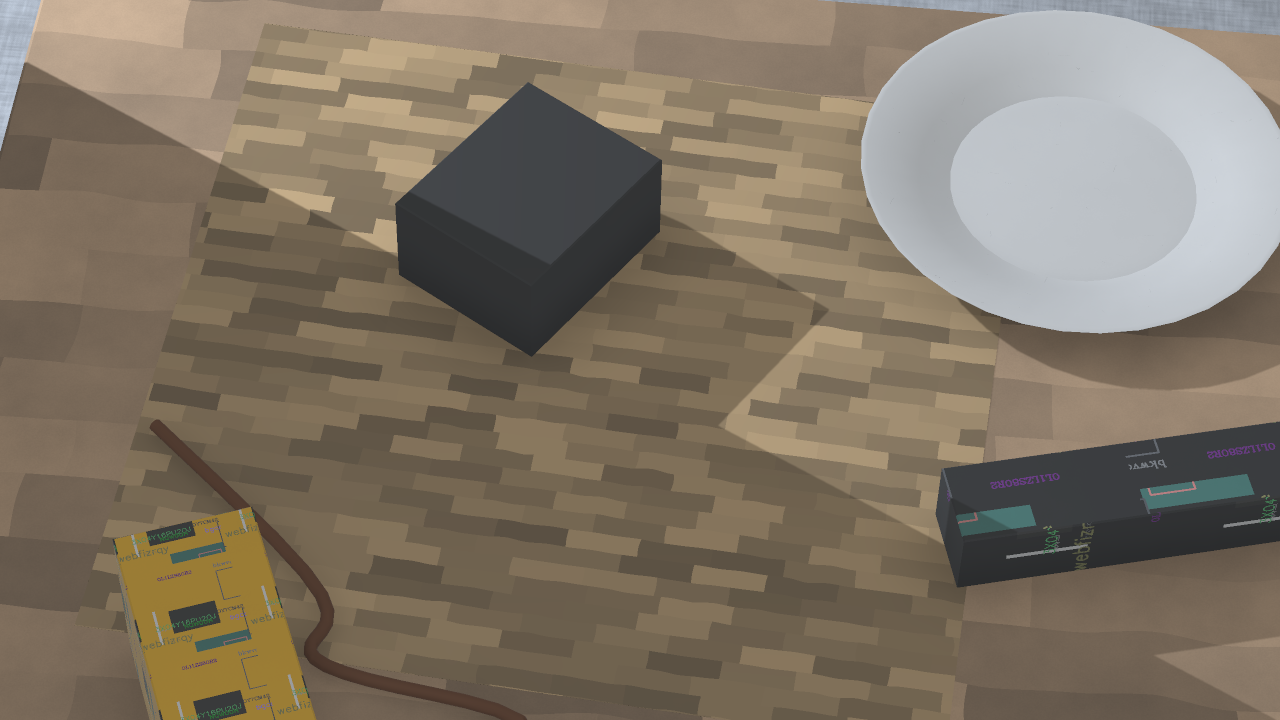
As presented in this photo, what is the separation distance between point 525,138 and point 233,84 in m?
0.196

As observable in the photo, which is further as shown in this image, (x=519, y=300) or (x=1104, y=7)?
(x=1104, y=7)

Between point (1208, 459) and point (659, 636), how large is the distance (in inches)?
11.29

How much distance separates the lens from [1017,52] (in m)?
1.990

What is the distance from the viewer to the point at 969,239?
191.5cm

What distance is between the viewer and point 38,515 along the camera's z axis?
1798mm

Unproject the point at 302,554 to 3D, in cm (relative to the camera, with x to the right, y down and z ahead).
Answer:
(-16.8, 9.7, 178.5)

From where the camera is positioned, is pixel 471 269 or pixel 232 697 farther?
pixel 471 269

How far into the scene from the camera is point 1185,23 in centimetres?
330.6

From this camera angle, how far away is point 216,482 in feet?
5.918

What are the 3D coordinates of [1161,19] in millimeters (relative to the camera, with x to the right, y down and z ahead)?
(481, -314, 3309)

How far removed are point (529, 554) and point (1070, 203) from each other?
37.0 centimetres

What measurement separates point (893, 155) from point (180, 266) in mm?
387

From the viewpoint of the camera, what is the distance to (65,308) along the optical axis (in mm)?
1882

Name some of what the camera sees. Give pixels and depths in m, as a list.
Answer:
- plate [1075,171]: 1.949 m

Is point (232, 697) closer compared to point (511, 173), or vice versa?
point (232, 697)

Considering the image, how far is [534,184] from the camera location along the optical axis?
1863 millimetres

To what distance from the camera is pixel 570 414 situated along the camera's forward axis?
1843mm
